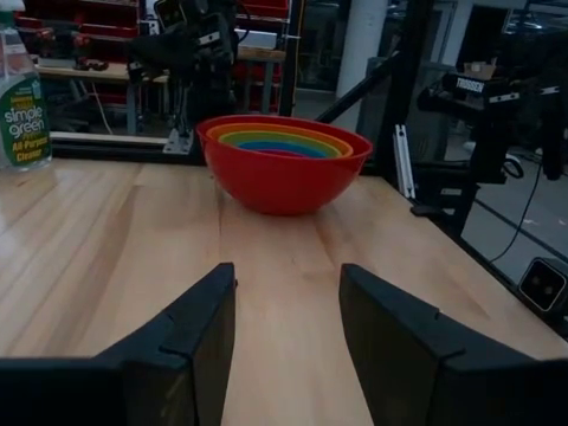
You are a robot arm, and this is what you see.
1. the depth at the spot at pixel [68, 109], in cm?
320.0cm
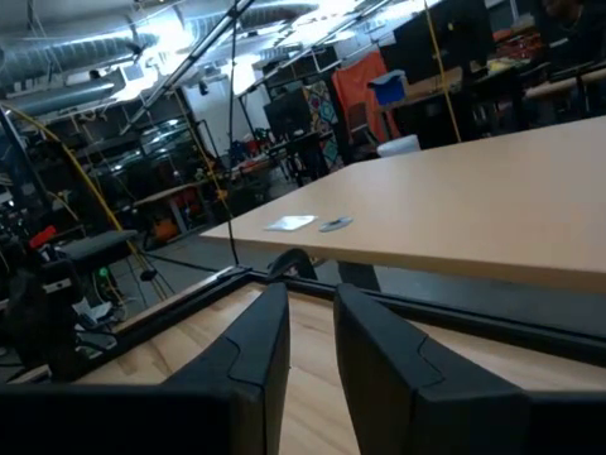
2. the depth at the spot at pixel [524, 218], in cm?
55.4cm
